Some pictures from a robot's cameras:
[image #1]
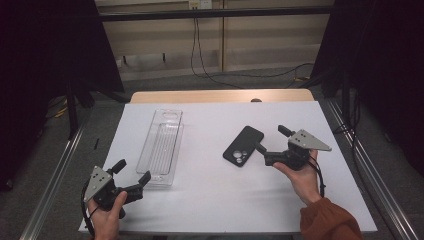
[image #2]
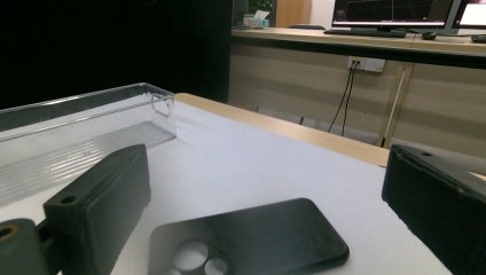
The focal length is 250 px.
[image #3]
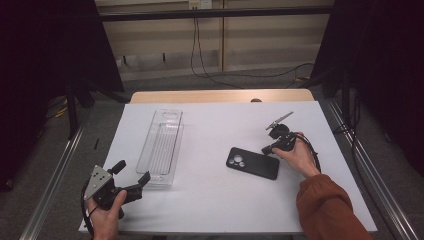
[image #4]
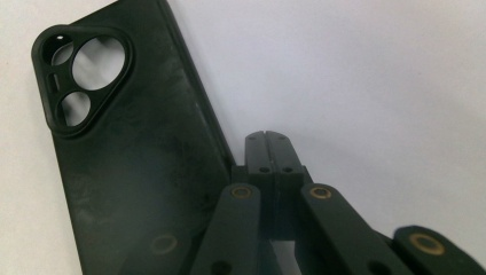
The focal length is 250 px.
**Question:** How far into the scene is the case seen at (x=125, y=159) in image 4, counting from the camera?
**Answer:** Around 10 centimetres.

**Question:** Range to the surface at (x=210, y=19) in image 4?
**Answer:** The surface at (x=210, y=19) in image 4 sits about 13 centimetres away.

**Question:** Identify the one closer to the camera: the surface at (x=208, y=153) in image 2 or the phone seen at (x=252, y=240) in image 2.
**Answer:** The phone seen at (x=252, y=240) in image 2 is nearer the lens.

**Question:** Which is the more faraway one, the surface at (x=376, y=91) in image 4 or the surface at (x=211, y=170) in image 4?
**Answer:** The surface at (x=376, y=91) in image 4, I'd say.

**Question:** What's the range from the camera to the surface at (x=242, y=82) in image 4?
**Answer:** 12 centimetres.

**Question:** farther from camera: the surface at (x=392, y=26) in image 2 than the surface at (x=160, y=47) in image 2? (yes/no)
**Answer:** Yes.

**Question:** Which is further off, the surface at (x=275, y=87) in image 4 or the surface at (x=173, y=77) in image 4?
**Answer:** Looks like the surface at (x=275, y=87) in image 4.

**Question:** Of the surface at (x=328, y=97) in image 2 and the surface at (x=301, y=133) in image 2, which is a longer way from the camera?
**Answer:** The surface at (x=328, y=97) in image 2.

